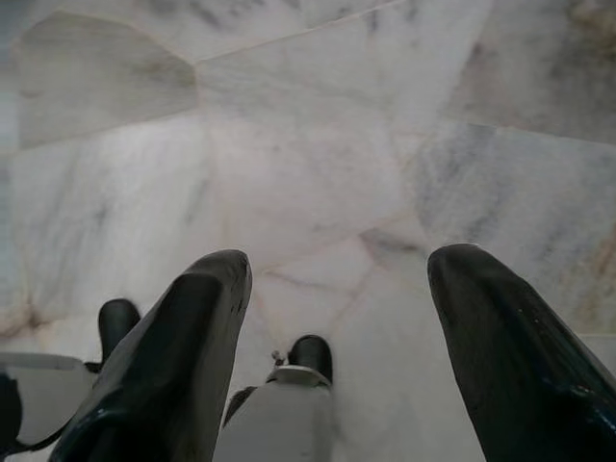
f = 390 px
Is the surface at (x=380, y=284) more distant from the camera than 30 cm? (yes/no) Yes
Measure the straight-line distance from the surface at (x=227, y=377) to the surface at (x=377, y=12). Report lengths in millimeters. Roughly 750 mm
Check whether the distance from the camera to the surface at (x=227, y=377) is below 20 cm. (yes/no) Yes
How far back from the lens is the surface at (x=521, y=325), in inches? Roughly 2.5 in
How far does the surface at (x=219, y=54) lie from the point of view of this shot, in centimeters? Roughly 69.2 cm
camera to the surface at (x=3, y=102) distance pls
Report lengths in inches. Roughly 27.8 in
